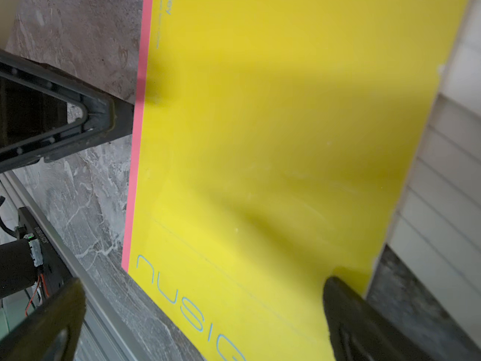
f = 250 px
Move the jaws to point at the yellow cover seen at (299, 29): how far each way?
A) 3.6 cm to the left, 8.4 cm down B) 3.6 cm to the left, 8.4 cm up C) 3.6 cm to the right, 8.4 cm down D) 3.6 cm to the right, 8.4 cm up
D)
What's the depth to the yellow cover?
A) 6.2 cm B) 10.0 cm
B)
